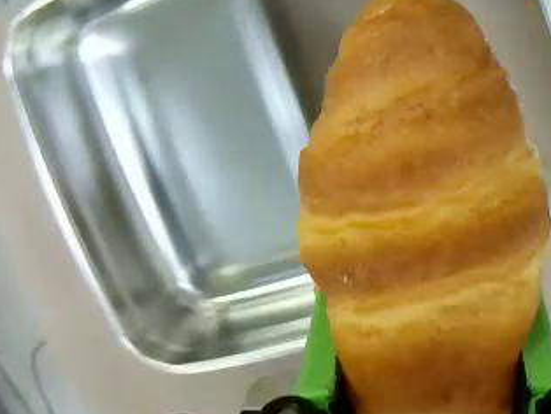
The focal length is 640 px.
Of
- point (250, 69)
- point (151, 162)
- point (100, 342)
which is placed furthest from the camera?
point (100, 342)

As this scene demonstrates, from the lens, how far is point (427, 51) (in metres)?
0.111

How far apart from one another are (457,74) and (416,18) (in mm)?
13

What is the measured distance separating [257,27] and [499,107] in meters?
0.201

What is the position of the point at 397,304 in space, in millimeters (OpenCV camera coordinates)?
(23, 19, 118)

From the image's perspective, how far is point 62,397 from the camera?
164.8cm

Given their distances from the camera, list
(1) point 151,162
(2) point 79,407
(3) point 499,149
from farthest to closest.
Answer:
(2) point 79,407
(1) point 151,162
(3) point 499,149

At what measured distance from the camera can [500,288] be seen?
0.112 m

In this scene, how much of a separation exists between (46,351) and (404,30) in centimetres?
167.5

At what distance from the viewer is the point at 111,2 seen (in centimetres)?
29.6

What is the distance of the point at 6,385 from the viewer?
170.0 cm

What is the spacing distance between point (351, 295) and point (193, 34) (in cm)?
21.7

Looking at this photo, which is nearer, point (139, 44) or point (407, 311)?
point (407, 311)

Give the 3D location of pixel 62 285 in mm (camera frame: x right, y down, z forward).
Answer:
(-133, 49, 380)

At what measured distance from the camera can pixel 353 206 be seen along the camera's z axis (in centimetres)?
11.7

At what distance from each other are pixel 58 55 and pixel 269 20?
0.353 feet

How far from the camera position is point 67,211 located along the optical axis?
11.56 inches

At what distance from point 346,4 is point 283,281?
143 mm

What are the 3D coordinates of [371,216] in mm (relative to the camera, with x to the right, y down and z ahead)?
(18, 2, 116)

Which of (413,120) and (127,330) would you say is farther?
(127,330)

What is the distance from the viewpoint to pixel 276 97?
0.996 ft

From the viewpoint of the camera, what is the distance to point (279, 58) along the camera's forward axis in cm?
29.2
